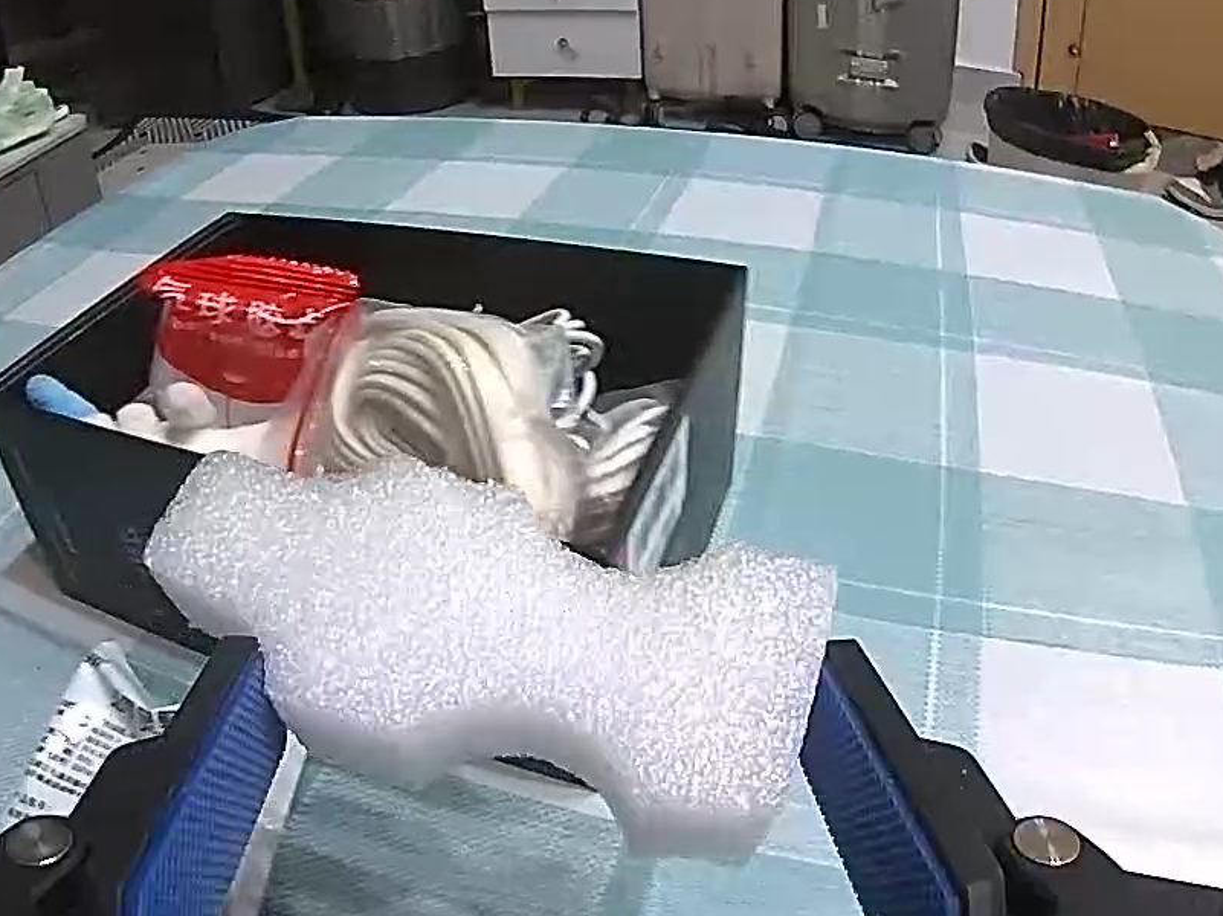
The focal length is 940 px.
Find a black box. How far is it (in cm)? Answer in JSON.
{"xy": [93, 493], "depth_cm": 21.6}
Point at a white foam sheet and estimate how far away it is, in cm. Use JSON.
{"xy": [423, 631], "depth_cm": 11.1}
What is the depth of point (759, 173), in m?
0.506
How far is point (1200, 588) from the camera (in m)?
0.231
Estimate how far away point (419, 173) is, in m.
0.533
